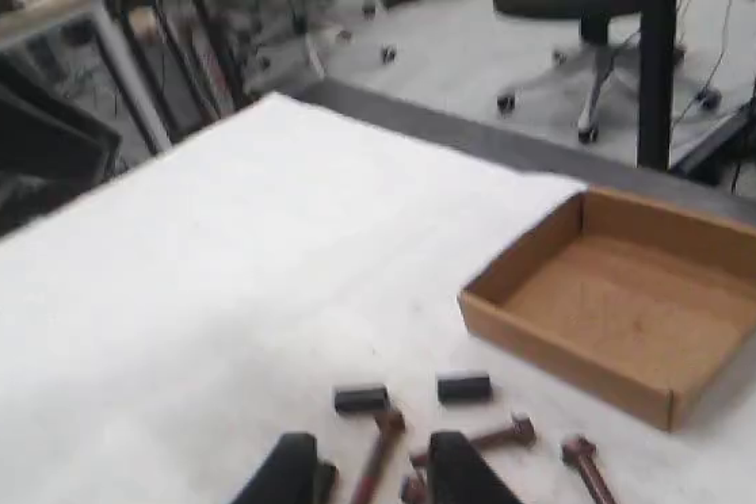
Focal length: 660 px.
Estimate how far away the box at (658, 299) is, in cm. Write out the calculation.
True span ≈ 17.0 cm
Edge pixels: (526, 233), (744, 343)
Span in the image = √((744 − 526)² + (343 − 233)²) = 244 px
Depth = focal length × true span ÷ span in the image = 660 × 17.0 ÷ 244 = 46.0 cm
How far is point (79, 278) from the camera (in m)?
0.66
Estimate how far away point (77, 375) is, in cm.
54.5
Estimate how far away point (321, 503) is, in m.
0.39
